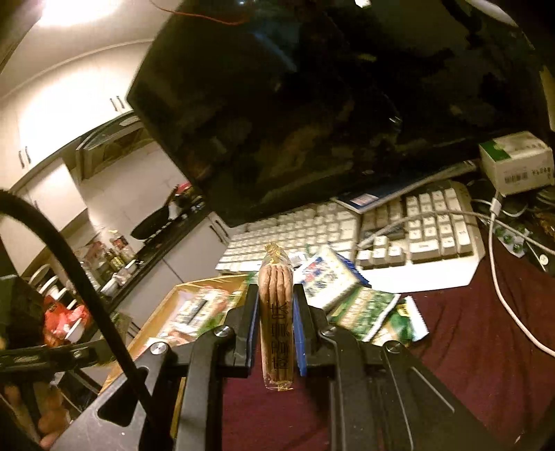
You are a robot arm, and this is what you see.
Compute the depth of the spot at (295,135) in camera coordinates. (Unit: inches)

About 11.4 inches from the camera.

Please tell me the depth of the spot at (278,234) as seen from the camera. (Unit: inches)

It's 14.1 inches away.

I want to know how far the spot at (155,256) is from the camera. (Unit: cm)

93.5 centimetres from the camera.

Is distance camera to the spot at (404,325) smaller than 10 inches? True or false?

True

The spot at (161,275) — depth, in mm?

Roughly 937 millimetres from the viewpoint.

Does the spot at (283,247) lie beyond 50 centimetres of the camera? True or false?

False

